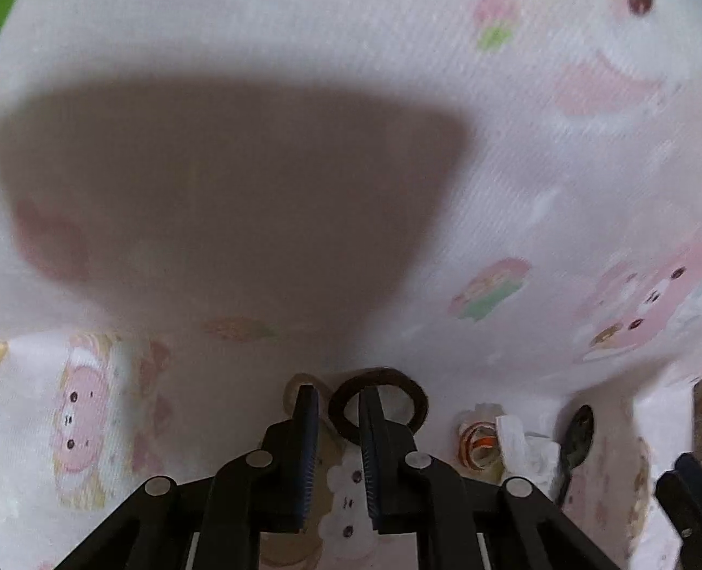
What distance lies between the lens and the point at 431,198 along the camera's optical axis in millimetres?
66

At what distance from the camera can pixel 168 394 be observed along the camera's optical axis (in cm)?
11.5

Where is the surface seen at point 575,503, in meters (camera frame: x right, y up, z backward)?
(0.138, -0.127, -0.132)

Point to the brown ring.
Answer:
(419, 402)

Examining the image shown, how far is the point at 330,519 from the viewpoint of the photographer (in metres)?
0.109

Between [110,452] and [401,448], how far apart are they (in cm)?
11.7

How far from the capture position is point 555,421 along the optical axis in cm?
15.2

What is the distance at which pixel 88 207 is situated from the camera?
43mm

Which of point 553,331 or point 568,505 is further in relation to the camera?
point 568,505

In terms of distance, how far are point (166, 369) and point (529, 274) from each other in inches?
5.38

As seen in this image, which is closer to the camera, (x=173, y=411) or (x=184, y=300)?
(x=184, y=300)

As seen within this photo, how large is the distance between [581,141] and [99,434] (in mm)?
187

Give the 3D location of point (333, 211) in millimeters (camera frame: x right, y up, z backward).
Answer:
(-3, 14, -64)

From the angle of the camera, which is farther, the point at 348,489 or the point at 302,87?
the point at 348,489

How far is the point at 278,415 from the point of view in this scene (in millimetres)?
124

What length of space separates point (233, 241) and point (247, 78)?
3.3 cm

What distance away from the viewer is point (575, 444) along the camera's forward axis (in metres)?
0.142

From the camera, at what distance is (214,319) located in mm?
93
